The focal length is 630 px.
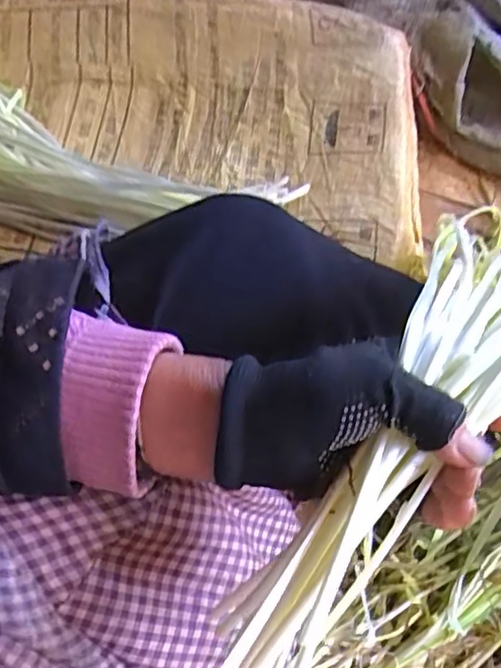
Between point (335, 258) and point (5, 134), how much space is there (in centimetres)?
36.3

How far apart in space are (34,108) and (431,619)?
597 mm

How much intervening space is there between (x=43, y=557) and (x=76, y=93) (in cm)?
48.3

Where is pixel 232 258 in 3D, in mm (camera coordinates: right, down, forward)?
(-10, -44, 394)

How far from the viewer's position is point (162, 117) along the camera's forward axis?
0.64 meters

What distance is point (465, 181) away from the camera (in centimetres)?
81.7

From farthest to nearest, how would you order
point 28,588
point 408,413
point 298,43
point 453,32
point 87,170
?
point 453,32 > point 298,43 > point 87,170 > point 28,588 > point 408,413

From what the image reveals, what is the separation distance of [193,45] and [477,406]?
51.8 centimetres

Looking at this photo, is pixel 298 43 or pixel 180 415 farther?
pixel 298 43

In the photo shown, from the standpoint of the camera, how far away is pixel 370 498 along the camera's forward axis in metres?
0.27

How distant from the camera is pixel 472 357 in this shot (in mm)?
286

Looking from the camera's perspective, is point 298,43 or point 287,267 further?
point 298,43

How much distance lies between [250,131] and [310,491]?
16.46 inches

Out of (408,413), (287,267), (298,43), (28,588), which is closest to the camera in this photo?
(408,413)

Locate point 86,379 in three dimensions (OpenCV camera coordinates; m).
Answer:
(-0.071, 0.022, 0.287)

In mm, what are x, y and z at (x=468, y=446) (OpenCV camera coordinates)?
(94, 49, 259)

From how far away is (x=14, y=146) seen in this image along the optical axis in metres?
0.61

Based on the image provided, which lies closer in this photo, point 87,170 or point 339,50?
point 87,170

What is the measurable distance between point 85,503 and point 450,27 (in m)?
0.69

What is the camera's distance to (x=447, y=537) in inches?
20.06

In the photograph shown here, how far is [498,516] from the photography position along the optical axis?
0.52 m

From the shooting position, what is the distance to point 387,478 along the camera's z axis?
274 mm

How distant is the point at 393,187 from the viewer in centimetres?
58.5
